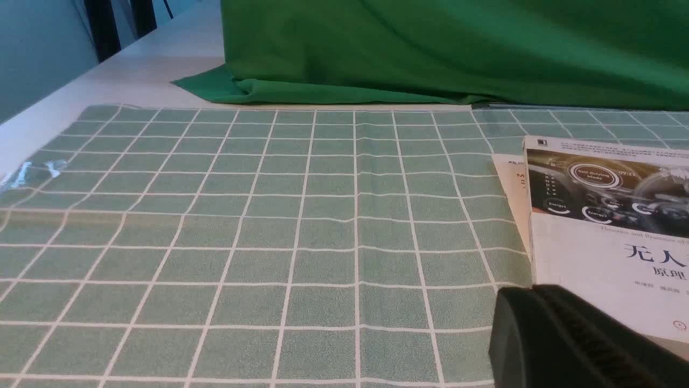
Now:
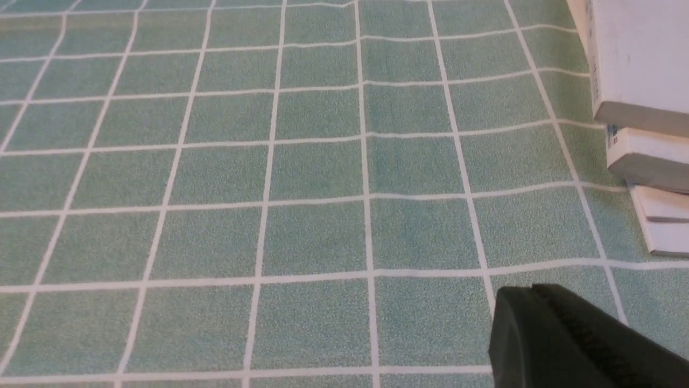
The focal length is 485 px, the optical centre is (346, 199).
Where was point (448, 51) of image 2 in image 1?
[426, 264]
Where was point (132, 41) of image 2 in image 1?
[177, 239]
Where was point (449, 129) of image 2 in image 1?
[426, 327]
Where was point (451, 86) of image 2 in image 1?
[428, 292]
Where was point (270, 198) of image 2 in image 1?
[278, 376]
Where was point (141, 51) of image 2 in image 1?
[183, 248]
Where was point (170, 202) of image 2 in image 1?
[194, 375]
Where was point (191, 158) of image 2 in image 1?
[215, 337]
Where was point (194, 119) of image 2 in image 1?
[220, 305]
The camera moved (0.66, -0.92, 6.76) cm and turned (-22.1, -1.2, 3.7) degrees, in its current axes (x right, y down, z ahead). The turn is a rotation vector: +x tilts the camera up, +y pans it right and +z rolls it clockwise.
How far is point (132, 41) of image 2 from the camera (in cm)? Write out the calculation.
In image 1: (177, 239)
Lens distortion: small
Without the rotation = (177, 239) rotated by (22.1, 1.2, -3.7) degrees = (179, 59)
Disparity in x = 179 − 132 = 47 px
Pixels from centre = 179 − 346 = -167 px
Depth = (focal length × move right − pixels from centre × move ahead) / disparity = (485 × 0.66 − (-167) × 6.76) / 47 = (320.1 − (-1128.92)) / 47 = 1449.02 / 47 = 30.8 cm
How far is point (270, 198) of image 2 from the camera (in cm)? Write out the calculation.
In image 1: (278, 376)
Lens distortion: small
Without the rotation = (278, 376) rotated by (22.1, 1.2, -3.7) degrees = (297, 185)
Disparity in x = 297 − 270 = 27 px
Pixels from centre = 297 − 346 = -49 px
Depth = (focal length × move right − pixels from centre × move ahead) / disparity = (485 × 0.66 − (-49) × 6.76) / 27 = (320.1 − (-331.24)) / 27 = 651.34 / 27 = 24.1 cm
